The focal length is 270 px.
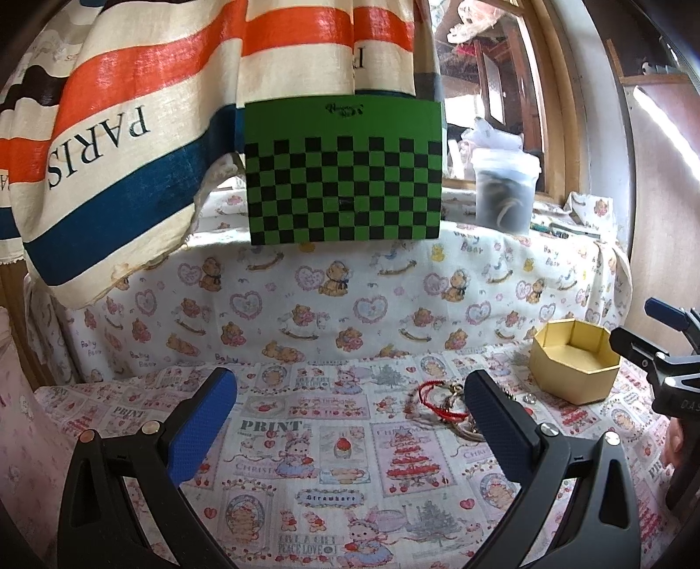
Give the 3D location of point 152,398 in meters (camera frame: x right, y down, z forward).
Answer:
(-0.216, 0.118, 0.223)

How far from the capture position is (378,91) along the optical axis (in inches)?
10.70

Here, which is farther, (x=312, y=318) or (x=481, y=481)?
(x=312, y=318)

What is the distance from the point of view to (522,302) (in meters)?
0.297

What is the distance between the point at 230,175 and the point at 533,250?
336mm

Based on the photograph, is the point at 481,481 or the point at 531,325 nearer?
the point at 481,481

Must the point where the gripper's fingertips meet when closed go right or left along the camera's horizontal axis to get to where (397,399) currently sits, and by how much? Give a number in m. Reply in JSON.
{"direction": "right", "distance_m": 0.048}

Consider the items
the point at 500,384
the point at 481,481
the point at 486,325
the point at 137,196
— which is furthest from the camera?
the point at 486,325

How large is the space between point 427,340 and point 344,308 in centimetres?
10.8

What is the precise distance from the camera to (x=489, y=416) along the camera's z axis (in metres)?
0.079

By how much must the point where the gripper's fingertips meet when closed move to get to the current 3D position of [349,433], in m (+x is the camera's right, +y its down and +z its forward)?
(0.002, 0.080, 0.067)

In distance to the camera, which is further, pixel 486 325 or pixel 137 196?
pixel 486 325

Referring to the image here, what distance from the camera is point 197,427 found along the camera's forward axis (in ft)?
0.227

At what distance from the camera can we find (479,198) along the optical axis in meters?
0.302

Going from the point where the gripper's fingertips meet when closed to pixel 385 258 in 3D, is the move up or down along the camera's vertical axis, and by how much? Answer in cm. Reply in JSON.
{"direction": "up", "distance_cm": 6.9}

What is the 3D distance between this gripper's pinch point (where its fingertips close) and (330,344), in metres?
0.166

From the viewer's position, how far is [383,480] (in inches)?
6.06

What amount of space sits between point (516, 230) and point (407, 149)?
0.183 m

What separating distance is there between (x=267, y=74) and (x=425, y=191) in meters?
0.246

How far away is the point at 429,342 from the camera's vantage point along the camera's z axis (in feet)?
1.004

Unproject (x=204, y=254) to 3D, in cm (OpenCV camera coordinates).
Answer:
(-14.7, -3.9, 24.7)

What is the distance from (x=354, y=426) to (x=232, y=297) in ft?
0.575

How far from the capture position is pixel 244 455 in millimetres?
169

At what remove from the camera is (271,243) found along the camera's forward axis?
0.228 m

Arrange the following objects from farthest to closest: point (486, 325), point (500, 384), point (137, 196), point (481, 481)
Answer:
point (486, 325)
point (500, 384)
point (137, 196)
point (481, 481)

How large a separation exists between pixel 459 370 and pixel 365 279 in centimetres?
14.5

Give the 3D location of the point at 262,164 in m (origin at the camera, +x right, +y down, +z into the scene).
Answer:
(-0.071, -0.107, 0.199)
